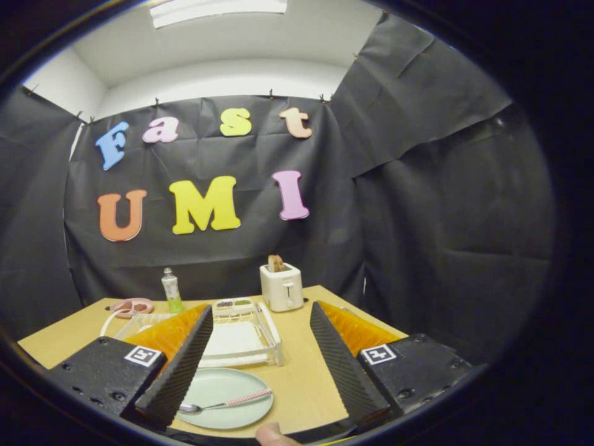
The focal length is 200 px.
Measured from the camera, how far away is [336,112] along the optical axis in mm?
1220

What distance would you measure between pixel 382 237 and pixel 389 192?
0.271 m

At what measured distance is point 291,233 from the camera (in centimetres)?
105.2

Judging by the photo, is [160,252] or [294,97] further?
[294,97]

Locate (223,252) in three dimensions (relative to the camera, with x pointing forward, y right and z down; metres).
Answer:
(0.923, -0.356, 0.166)

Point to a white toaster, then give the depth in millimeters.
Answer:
[281, 287], 649 millimeters

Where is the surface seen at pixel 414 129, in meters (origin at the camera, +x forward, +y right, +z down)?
(0.651, 0.536, -0.459)

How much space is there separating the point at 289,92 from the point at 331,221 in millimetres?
1131

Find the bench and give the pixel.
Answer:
[307,377]

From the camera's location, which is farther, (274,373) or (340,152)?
(340,152)

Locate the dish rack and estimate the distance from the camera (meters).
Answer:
(248,337), 0.467 meters

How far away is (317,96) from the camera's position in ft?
4.116

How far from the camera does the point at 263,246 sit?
992mm

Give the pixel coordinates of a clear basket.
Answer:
(140, 322)

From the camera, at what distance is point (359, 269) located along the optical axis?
3.753 ft

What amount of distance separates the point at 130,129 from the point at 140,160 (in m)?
0.326

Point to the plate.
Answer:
(226, 397)

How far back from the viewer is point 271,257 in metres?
0.778

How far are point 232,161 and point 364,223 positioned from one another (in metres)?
0.845

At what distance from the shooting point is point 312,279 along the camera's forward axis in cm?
106.1

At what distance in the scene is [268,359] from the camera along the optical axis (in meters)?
0.350

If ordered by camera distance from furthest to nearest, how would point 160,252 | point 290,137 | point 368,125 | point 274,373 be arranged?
1. point 290,137
2. point 368,125
3. point 160,252
4. point 274,373

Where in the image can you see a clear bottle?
(171,290)
